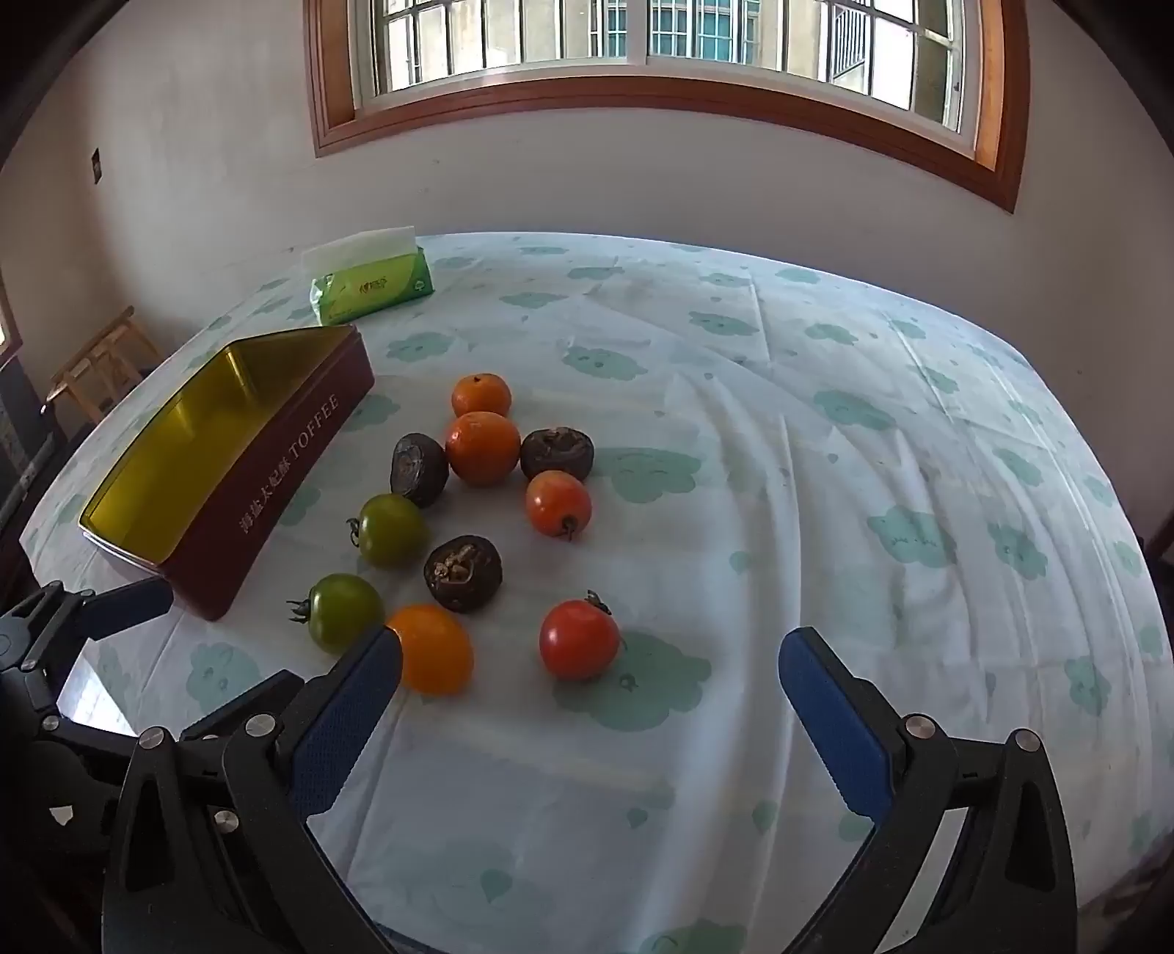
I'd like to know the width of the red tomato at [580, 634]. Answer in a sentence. To fit around the red tomato at [580, 634], the fingers should spread 0.031 m.
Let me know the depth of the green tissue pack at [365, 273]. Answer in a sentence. Looking through the camera, the green tissue pack at [365, 273] is about 0.397 m away.
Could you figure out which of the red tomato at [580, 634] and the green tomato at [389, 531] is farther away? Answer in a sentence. Of the red tomato at [580, 634] and the green tomato at [389, 531], the more remote from the camera is the green tomato.
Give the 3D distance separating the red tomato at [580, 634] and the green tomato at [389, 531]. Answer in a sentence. The red tomato at [580, 634] and the green tomato at [389, 531] are 0.100 m apart.
